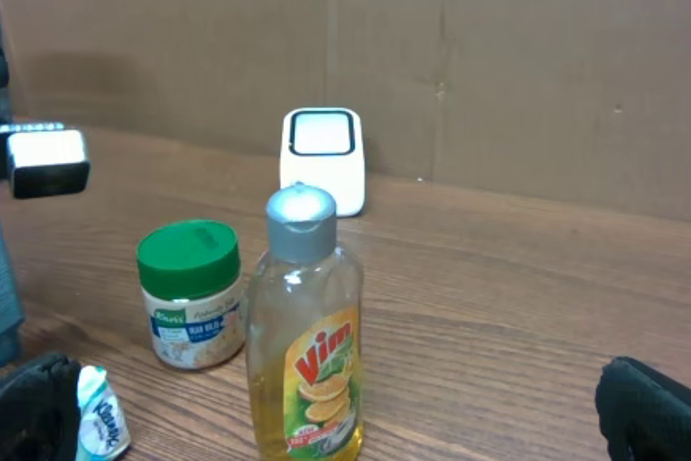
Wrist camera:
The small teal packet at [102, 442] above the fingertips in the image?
No
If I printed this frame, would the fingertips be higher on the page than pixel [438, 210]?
No
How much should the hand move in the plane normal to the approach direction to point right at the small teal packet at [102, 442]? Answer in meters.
Left 0.137 meters; down 0.166 meters
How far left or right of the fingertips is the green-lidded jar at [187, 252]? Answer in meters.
Left 0.109 meters
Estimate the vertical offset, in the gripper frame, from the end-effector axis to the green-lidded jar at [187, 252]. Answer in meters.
Down 0.103 meters
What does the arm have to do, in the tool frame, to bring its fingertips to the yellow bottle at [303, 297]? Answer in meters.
Left 0.023 meters; down 0.066 meters; forward 0.116 meters
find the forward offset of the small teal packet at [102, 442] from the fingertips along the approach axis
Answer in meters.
0.122 meters
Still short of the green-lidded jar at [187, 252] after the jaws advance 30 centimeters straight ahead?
No
